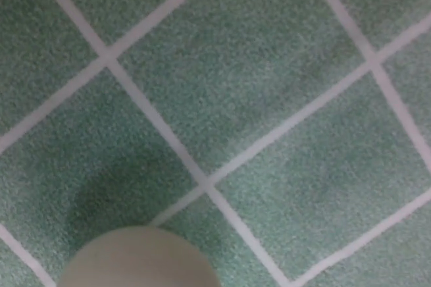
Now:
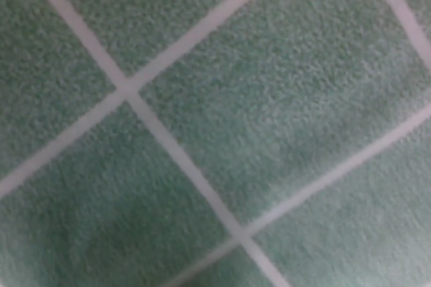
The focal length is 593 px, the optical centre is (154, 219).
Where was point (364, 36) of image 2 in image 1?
[298, 13]
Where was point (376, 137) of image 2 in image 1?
[314, 98]
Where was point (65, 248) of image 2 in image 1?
[57, 194]
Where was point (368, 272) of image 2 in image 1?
[316, 217]
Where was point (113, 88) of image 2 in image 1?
[96, 56]
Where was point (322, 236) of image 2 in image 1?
[275, 185]
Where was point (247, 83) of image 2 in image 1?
[205, 52]
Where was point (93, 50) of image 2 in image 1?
[79, 24]
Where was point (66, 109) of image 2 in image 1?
[57, 73]
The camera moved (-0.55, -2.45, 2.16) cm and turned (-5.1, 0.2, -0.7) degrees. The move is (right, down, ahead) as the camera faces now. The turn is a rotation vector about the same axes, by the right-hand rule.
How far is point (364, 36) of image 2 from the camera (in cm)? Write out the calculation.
In image 1: (298, 13)
Lens distortion: small
With the camera's turn undone = (298, 13) rotated by (5.1, -0.2, 0.7) degrees = (304, -46)
Shift in y = -46 − 36 = -82 px
Pixels from centre = -46 − 219 = -265 px
Depth = (focal length × move down − pixels from centre × move ahead) ÷ shift = (593 × (-2.45) − (-265) × 2.16) ÷ (-82) = (-1452.85 − (-572.4)) ÷ (-82) = -880.45 ÷ (-82) = 10.7 cm
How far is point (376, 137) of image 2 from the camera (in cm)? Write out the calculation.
In image 1: (314, 98)
Lens distortion: small
With the camera's turn undone = (314, 98) rotated by (5.1, -0.2, 0.7) degrees = (317, 44)
Shift in y = 44 − 137 = -93 px
Pixels from centre = 44 − 219 = -175 px
Depth = (focal length × move down − pixels from centre × move ahead) ÷ shift = (593 × (-2.45) − (-175) × 2.16) ÷ (-93) = (-1452.85 − (-378)) ÷ (-93) = -1074.85 ÷ (-93) = 11.6 cm
